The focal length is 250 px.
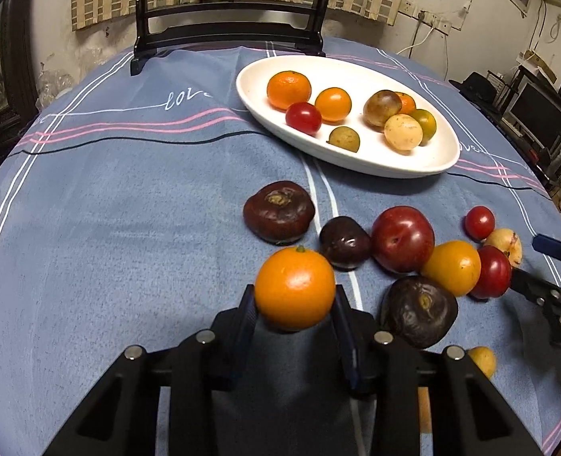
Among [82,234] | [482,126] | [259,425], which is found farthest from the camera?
[482,126]

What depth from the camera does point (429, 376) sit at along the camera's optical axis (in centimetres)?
6.0

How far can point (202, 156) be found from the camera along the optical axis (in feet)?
0.603

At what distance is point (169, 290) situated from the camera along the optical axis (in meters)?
0.122

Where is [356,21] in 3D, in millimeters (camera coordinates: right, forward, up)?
(329, 785, 941)

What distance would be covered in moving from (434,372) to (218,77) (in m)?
0.354

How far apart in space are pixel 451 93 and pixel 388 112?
404 mm

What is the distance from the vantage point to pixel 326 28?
0.820 m

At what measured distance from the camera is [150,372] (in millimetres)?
64

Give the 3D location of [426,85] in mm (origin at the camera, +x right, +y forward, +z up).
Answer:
(306, 391, 304)

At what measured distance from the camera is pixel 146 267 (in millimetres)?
127

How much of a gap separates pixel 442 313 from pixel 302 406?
8.9cm

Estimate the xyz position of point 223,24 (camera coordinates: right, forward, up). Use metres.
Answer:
(-0.114, 0.337, 0.383)

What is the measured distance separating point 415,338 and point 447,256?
0.180 feet

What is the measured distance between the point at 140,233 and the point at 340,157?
144 millimetres

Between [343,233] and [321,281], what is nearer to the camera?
[321,281]

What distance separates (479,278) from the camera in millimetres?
123

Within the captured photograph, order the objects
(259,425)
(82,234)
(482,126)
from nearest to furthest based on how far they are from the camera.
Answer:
(259,425), (82,234), (482,126)

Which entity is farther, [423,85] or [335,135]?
[423,85]

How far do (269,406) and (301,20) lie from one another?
1211 mm

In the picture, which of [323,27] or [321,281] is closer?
[321,281]

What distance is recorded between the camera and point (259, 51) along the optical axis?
1.266ft

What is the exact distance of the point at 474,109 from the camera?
1.326ft
